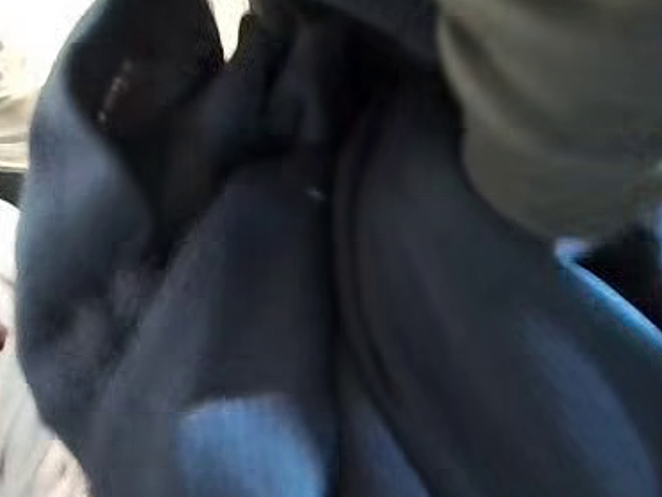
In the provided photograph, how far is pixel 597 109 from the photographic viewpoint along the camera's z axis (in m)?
0.06

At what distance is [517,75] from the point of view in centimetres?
5.8

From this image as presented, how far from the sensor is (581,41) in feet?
0.17

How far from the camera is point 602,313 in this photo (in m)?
0.07

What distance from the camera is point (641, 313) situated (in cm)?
7.6

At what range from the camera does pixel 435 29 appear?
0.07m

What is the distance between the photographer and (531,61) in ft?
0.19

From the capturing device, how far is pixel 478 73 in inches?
2.41

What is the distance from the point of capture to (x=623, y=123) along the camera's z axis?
5.7cm
